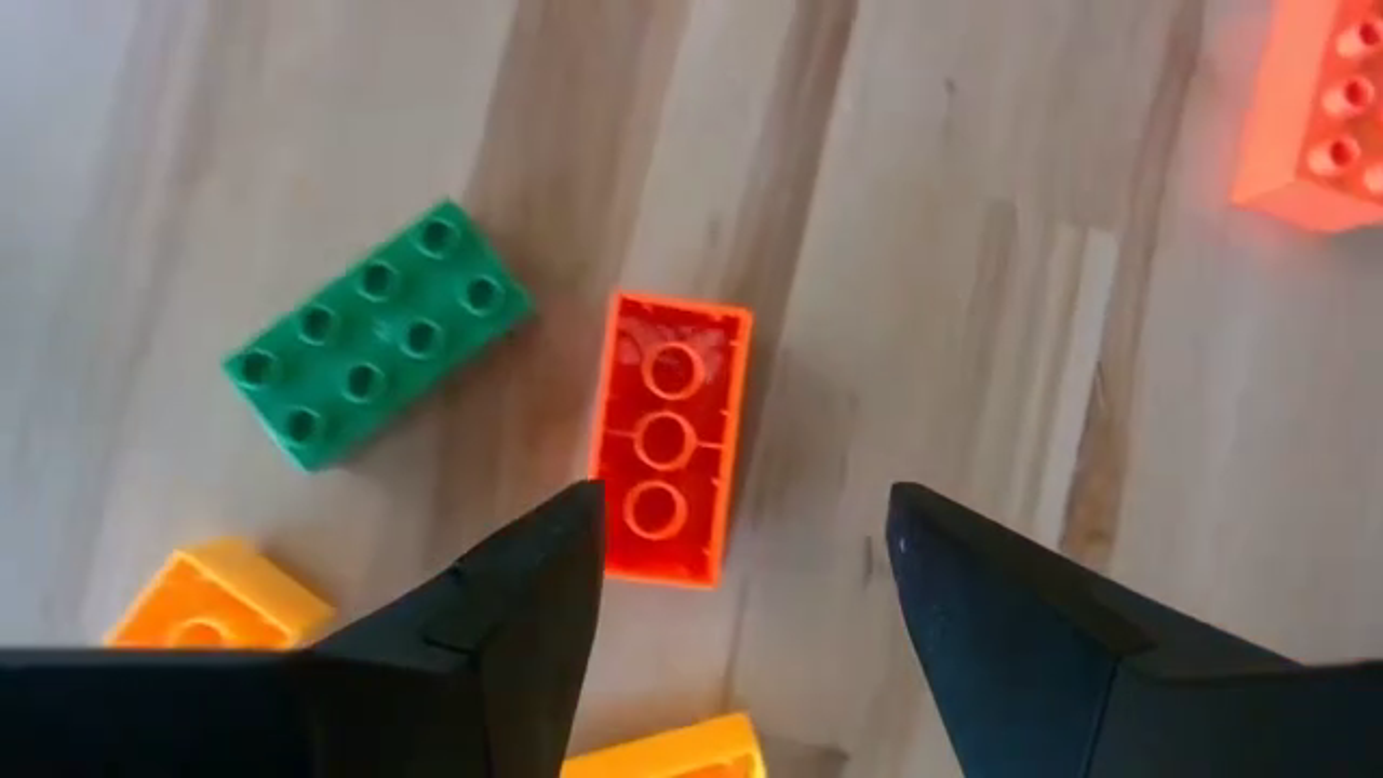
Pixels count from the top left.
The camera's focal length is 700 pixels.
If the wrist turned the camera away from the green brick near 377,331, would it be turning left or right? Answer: Right.
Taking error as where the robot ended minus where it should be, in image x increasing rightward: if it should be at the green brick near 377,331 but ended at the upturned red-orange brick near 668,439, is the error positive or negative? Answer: Positive.
